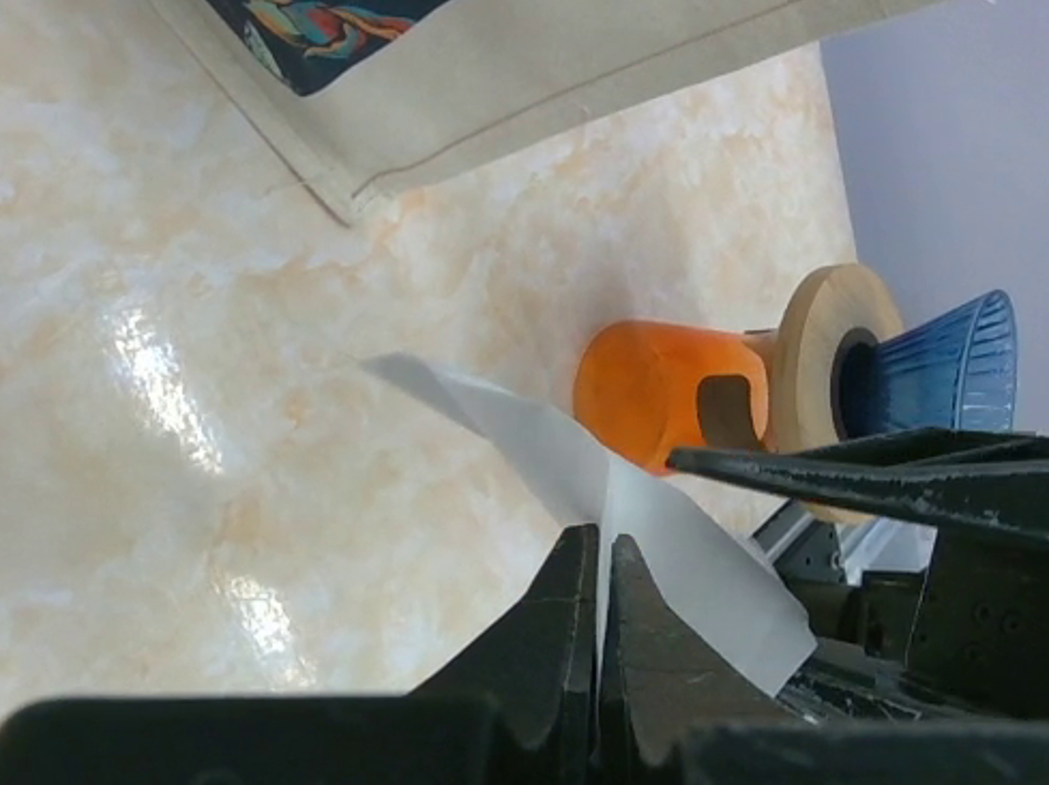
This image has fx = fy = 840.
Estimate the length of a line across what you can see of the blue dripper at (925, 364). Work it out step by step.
Actual span: about 8.3 cm
Edge pixels: (838, 369), (1018, 359)
Span in the image = sqrt((1018 - 838)^2 + (369 - 359)^2) = 180 px
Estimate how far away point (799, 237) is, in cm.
62.8
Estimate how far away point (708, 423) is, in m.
0.402
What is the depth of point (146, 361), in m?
0.290
